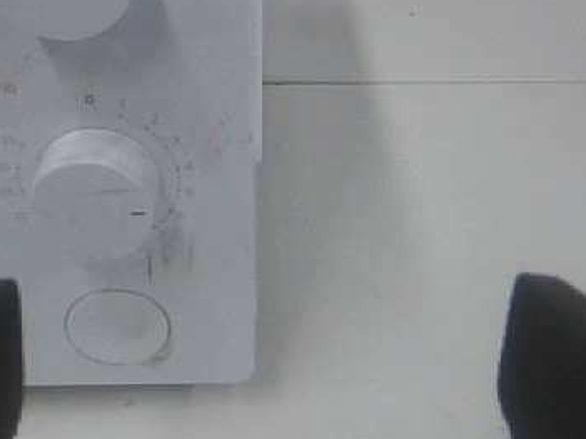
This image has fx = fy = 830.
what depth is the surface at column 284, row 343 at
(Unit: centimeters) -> I'd say 35.6 cm.
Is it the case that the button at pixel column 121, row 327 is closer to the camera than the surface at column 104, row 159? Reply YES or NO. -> NO
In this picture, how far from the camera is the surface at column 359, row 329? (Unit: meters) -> Roughly 0.364 m.
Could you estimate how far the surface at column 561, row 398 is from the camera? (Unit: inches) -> Roughly 4.2 in.
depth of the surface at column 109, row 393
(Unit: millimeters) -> Around 331 mm.
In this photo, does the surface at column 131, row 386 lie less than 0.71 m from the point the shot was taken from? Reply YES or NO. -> YES
